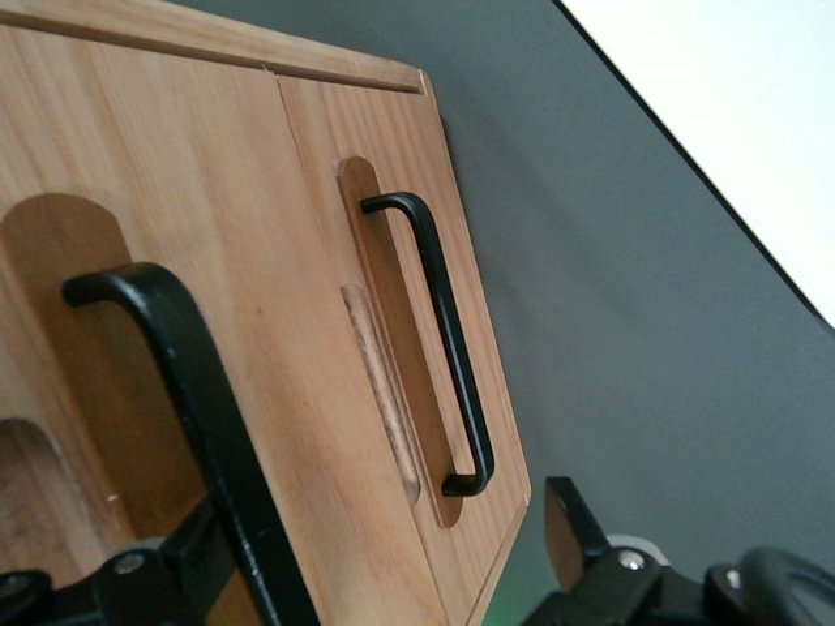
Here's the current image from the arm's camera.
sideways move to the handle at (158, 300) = Left 5.0 cm
